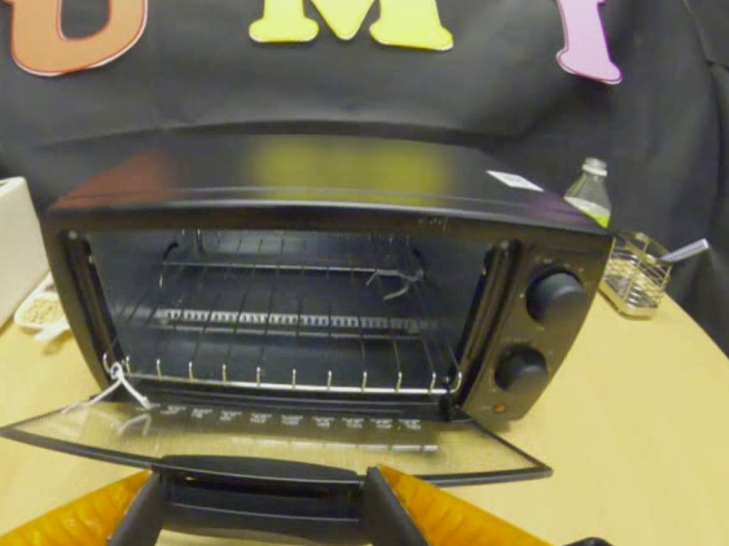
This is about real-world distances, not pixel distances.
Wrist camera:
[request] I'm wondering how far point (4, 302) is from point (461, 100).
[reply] 0.734 m.
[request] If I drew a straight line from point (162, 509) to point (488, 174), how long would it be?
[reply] 0.294 m.
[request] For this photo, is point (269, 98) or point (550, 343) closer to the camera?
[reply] Point (550, 343).
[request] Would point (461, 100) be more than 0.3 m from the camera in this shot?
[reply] Yes.
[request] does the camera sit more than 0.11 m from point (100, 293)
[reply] Yes.
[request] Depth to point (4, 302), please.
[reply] 0.346 m.
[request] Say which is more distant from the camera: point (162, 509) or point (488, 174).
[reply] Point (488, 174).
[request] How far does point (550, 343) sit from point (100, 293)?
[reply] 0.285 m.
